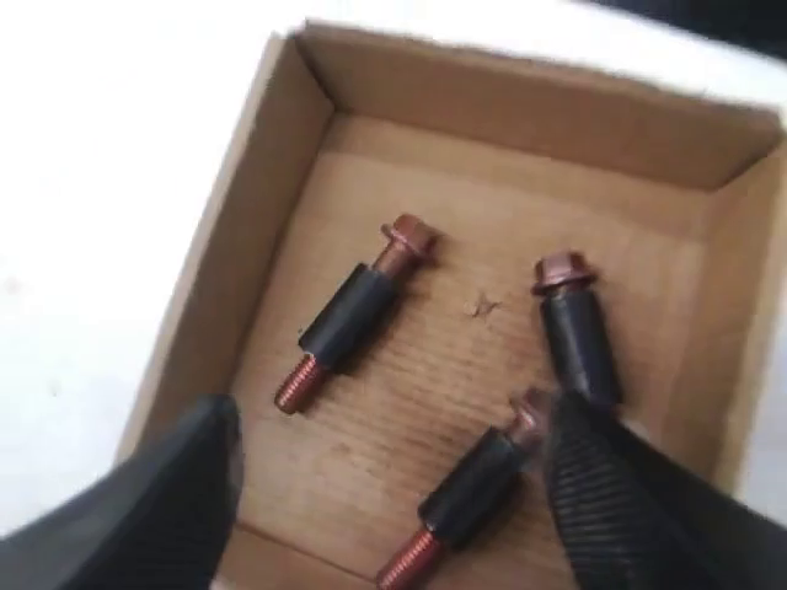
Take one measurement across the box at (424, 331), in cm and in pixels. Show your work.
Real size ≈ 16.6 cm
Opposite edges: (177, 287), (756, 391)
Size in the image = √((756 - 177)² + (391 - 287)²) = 588 px
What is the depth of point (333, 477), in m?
0.208
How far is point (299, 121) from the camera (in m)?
0.217
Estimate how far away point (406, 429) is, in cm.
20.9
